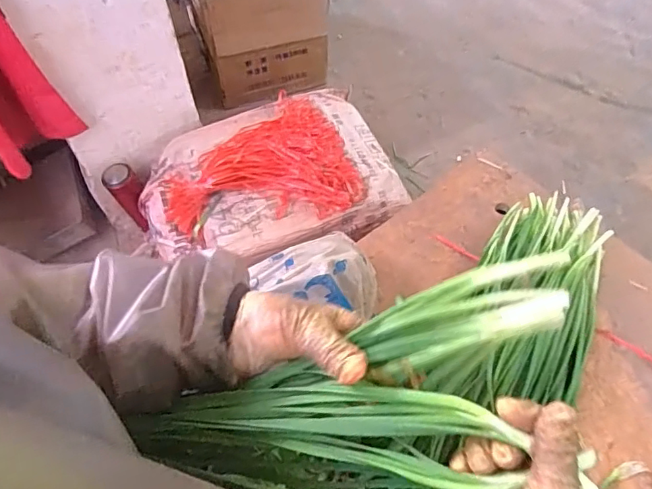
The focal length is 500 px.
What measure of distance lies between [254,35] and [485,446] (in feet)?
3.915

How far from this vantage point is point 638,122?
1356mm

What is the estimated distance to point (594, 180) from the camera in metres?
1.240

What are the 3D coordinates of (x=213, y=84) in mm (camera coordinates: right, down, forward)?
(-324, -462, 1440)

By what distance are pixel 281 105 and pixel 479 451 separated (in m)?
0.918

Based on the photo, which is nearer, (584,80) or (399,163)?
(399,163)

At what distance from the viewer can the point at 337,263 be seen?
52.5cm

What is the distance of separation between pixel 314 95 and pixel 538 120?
64.7 cm

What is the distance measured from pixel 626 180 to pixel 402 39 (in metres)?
0.820

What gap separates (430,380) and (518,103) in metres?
1.242

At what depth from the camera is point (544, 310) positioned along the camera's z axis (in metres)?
0.317

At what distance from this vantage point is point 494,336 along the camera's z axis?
31.5 centimetres

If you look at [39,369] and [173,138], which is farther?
[173,138]

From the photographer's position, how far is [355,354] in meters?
0.314

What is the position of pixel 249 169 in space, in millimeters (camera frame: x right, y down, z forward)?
(-147, -145, 966)

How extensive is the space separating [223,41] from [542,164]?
880 mm

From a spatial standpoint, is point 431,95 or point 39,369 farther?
point 431,95

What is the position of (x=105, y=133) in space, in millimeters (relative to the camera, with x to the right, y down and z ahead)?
(-441, -222, 1007)

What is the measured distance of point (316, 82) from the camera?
1.429 m

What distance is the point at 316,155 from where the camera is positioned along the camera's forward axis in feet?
3.211

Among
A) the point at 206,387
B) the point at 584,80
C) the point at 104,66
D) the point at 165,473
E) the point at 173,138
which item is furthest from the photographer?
the point at 584,80

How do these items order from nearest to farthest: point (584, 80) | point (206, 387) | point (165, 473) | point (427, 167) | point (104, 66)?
point (165, 473)
point (206, 387)
point (104, 66)
point (427, 167)
point (584, 80)

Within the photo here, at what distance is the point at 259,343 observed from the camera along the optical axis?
34.3cm
